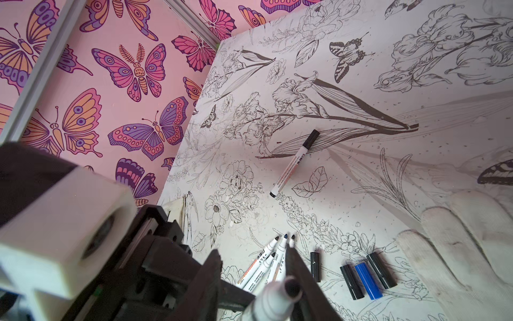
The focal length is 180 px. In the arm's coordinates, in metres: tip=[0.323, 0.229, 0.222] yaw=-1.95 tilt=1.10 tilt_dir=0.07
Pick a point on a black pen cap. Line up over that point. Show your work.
Black pen cap: pixel (380, 269)
Where the gripper would land: (355, 258)
Error right in the picture ≈ 0.027 m
Error up in the picture ≈ -0.010 m
Picture right, in the arm's axes = (cos(yaw), sin(yaw)) = (cos(-1.95), sin(-1.95)) = (-0.370, -0.929)
Picture up, in the arm's axes = (-sin(yaw), cos(yaw)) = (0.929, -0.370)
Move = error right × picture right + error up × picture up = 0.027 × (-0.370, -0.929) + (-0.010) × (0.929, -0.370) = (-0.019, -0.021) m
Target = tip + move = (0.323, 0.229) + (-0.019, -0.021) = (0.304, 0.208) m
Distance to move = √((-0.019)² + (-0.021)²) = 0.028 m
Lined up before moving (within 0.02 m)? 0.028 ≥ 0.02, so no
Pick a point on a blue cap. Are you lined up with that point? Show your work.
Blue cap: pixel (373, 290)
Where the gripper would land: (355, 258)
Error right in the picture ≈ 0.014 m
Error up in the picture ≈ -0.030 m
Picture right, in the arm's axes = (cos(yaw), sin(yaw)) = (cos(-1.95), sin(-1.95)) = (-0.370, -0.929)
Picture up, in the arm's axes = (-sin(yaw), cos(yaw)) = (0.929, -0.370)
Move = error right × picture right + error up × picture up = 0.014 × (-0.370, -0.929) + (-0.030) × (0.929, -0.370) = (-0.033, -0.002) m
Target = tip + move = (0.323, 0.229) + (-0.033, -0.002) = (0.290, 0.227) m
Distance to move = √((-0.033)² + (-0.002)²) = 0.033 m
Lined up (within 0.02 m)? 0.033 ≥ 0.02, so no
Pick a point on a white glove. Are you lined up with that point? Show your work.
White glove: pixel (458, 288)
Where the gripper would land: (355, 258)
Error right in the picture ≈ 0.087 m
Error up in the picture ≈ -0.022 m
Picture right, in the arm's axes = (cos(yaw), sin(yaw)) = (cos(-1.95), sin(-1.95)) = (-0.370, -0.929)
Picture up, in the arm's axes = (-sin(yaw), cos(yaw)) = (0.929, -0.370)
Move = error right × picture right + error up × picture up = 0.087 × (-0.370, -0.929) + (-0.022) × (0.929, -0.370) = (-0.053, -0.073) m
Target = tip + move = (0.323, 0.229) + (-0.053, -0.073) = (0.270, 0.156) m
Distance to move = √((-0.053)² + (-0.073)²) = 0.090 m
Lined up (within 0.02 m)? 0.090 ≥ 0.02, so no
